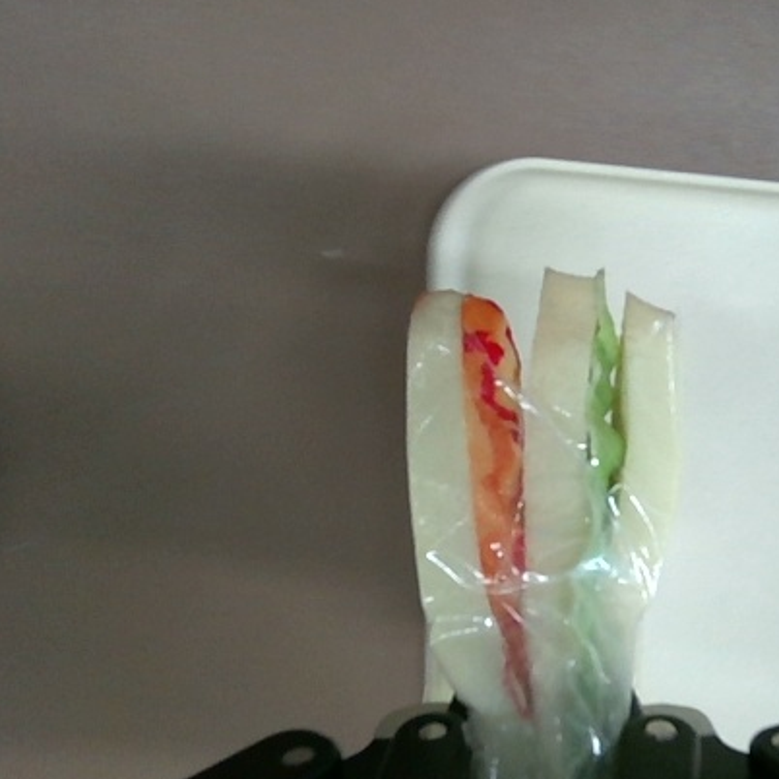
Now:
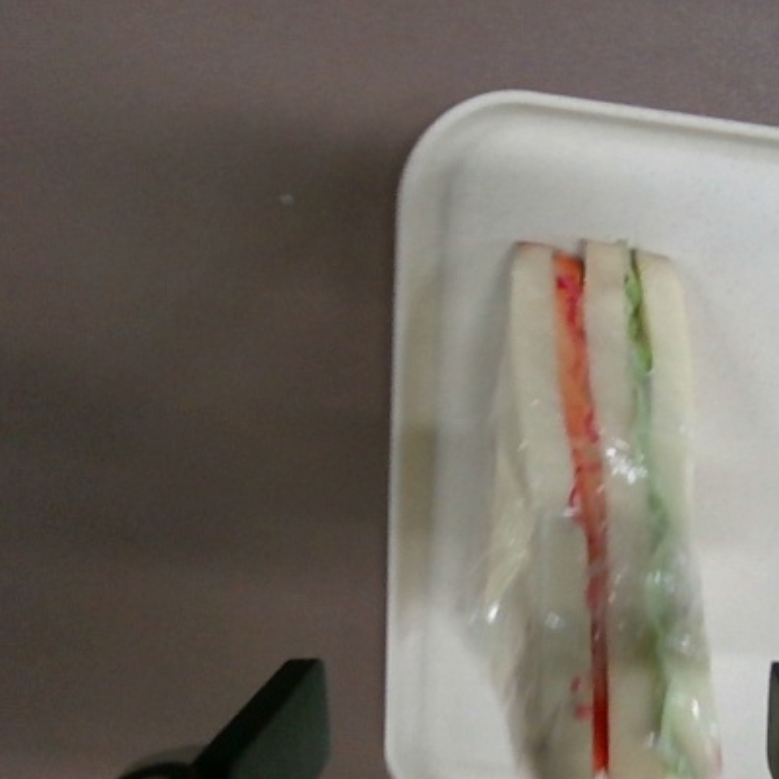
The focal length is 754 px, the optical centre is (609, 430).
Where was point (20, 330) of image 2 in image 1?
[104, 374]
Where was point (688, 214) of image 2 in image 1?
[678, 252]
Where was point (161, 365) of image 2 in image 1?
[227, 398]
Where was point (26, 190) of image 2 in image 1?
[110, 255]
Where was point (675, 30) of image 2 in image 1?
[661, 99]
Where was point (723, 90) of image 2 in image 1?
[704, 147]
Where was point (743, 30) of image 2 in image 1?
[718, 97]
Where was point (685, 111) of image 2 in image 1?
[672, 166]
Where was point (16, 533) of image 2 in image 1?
[100, 550]
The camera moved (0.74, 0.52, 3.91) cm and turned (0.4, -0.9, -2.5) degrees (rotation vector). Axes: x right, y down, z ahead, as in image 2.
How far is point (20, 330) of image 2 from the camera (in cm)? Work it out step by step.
In image 1: (104, 374)
Lens distortion: small
With the camera's turn undone = (104, 374) rotated by (-0.4, 0.9, 2.5) degrees = (124, 358)
Shift in x = 124 − 20 = 104 px
Pixels from centre = 124 − 609 = -485 px
Depth = (focal length × move right − pixels from centre × move ahead) / shift = (754 × 0.74 − (-485) × 3.91) / 104 = (557.96 − (-1896.35)) / 104 = 2454.31 / 104 = 23.6 cm
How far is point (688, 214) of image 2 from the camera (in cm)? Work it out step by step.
In image 1: (678, 252)
Lens distortion: small
With the camera's turn undone = (678, 252) rotated by (-0.4, 0.9, 2.5) degrees = (697, 261)
Shift in y = 261 − 214 = 47 px
Pixels from centre = 261 − 430 = -169 px
Depth = (focal length × move down − pixels from centre × move ahead) / shift = (754 × 0.52 − (-169) × 3.91) / 47 = (392.08 − (-660.79)) / 47 = 1052.87 / 47 = 22.4 cm
